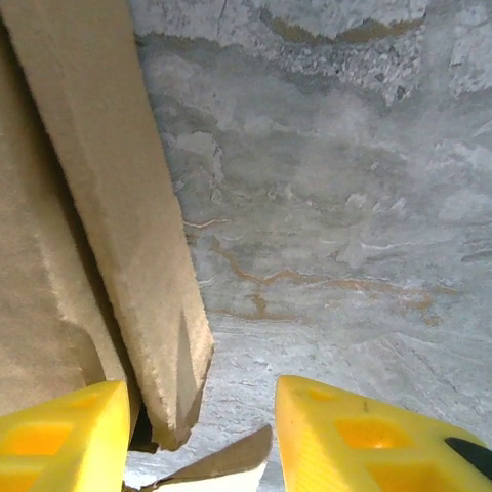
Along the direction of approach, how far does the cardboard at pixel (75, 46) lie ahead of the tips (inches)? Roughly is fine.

1 inch

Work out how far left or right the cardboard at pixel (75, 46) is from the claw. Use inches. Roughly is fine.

left: 1 inch

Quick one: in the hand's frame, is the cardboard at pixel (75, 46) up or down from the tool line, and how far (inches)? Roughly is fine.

up: 3 inches

